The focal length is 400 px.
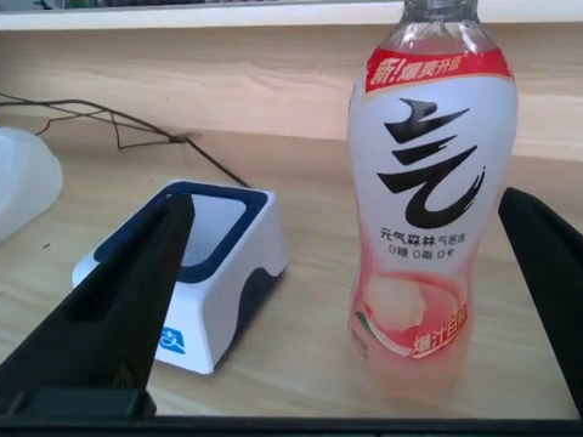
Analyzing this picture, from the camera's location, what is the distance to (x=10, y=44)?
2.186 ft

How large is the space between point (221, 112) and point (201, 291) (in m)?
0.41

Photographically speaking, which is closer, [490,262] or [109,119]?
[490,262]

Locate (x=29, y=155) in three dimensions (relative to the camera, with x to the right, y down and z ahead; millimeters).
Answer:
(-265, -64, 417)

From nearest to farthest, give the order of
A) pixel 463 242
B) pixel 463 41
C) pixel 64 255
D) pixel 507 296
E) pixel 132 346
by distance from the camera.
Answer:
1. pixel 132 346
2. pixel 463 41
3. pixel 463 242
4. pixel 507 296
5. pixel 64 255

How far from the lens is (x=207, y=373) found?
0.753 feet

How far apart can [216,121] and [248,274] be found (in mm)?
385

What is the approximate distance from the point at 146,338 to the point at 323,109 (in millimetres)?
457

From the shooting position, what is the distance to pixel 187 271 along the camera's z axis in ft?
0.76

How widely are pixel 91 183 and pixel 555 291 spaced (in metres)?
0.51

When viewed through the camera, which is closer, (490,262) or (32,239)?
(490,262)

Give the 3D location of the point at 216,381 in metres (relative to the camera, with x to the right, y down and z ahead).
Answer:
(-0.044, 0.097, 0.238)

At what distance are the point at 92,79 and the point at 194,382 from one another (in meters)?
0.57

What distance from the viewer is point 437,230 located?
146mm

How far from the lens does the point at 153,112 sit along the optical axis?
0.62 metres

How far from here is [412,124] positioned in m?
0.13

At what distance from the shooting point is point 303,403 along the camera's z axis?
22.1 centimetres

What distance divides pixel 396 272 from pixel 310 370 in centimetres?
10.4

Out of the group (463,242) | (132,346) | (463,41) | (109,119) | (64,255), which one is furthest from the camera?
(109,119)

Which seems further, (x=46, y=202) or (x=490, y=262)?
(x=46, y=202)

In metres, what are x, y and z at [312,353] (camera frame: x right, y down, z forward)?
(0.014, 0.086, 0.249)

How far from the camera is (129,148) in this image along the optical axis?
588mm

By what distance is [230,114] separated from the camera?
1.866 ft
